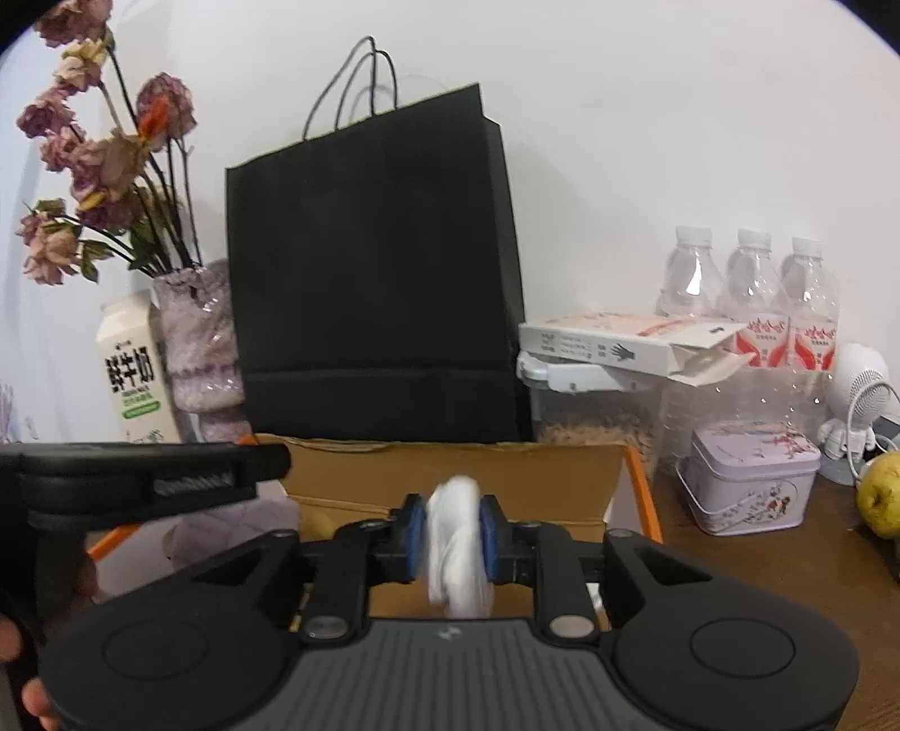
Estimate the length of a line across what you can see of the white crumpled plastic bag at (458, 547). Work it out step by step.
Real size ≈ 1.4 cm
Edges: (427, 549), (481, 546)
Apparent size = √((481 - 427)² + (549 - 546)²) = 54 px
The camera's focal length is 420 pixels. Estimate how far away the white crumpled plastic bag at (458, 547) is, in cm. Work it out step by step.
Depth = focal length × real size / apparent size = 420 × 1.4 / 54 = 10.9 cm
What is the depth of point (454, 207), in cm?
25.1
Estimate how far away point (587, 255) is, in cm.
34.7
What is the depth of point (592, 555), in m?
0.085
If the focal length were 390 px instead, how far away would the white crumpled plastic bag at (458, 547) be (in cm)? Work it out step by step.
Depth = focal length × real size / apparent size = 390 × 1.4 / 54 = 10.1 cm
